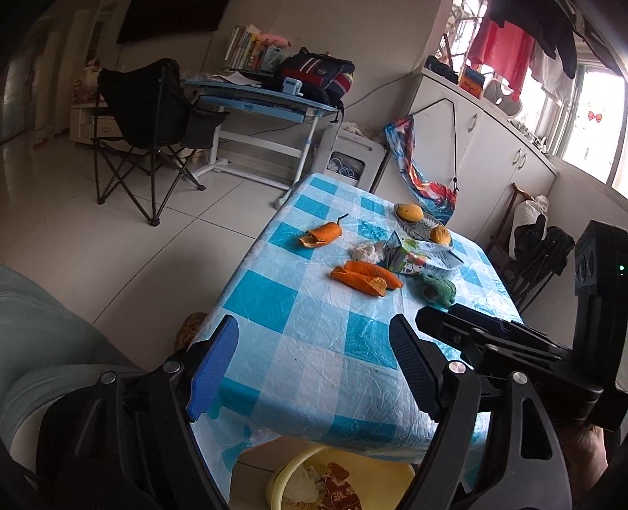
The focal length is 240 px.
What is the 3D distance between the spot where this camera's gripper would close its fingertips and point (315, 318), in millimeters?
92

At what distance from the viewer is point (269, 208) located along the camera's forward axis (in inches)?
49.38

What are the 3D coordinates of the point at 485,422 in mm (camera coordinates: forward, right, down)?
(155, 179, 173)

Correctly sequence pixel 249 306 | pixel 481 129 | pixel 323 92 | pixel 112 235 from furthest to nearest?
pixel 481 129
pixel 323 92
pixel 112 235
pixel 249 306

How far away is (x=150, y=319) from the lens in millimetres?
569

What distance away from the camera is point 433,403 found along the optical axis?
6.4cm

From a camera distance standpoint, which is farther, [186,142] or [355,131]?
[355,131]

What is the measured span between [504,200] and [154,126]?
1890 millimetres

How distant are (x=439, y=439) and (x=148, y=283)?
842 mm

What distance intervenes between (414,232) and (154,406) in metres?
0.45

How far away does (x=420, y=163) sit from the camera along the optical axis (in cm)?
119.9

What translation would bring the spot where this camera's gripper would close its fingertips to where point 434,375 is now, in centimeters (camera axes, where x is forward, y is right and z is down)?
(-5.9, 4.4, 0.9)

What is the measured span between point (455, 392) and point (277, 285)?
0.20 m

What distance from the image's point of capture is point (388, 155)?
4.026 ft

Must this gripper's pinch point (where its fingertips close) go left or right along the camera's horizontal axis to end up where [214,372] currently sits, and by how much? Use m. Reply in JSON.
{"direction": "left", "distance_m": 0.040}

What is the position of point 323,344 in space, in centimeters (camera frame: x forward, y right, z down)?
(19.9, 0.9, 7.7)

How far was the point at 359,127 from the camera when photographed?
1.34 metres

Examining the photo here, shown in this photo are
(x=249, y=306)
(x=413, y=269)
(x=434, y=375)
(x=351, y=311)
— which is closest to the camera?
(x=434, y=375)

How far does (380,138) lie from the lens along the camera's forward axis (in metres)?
1.21

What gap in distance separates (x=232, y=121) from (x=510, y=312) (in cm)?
172.8

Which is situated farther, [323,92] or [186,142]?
[323,92]

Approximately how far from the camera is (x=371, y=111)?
127.5cm

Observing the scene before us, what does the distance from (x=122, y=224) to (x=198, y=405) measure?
1091 mm

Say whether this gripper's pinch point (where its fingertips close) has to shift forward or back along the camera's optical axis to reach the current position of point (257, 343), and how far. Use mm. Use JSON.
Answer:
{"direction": "forward", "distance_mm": 48}

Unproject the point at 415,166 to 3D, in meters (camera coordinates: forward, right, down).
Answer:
(1.195, 0.569, -0.492)

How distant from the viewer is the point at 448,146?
3.614ft

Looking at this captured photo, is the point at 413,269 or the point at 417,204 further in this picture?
the point at 417,204
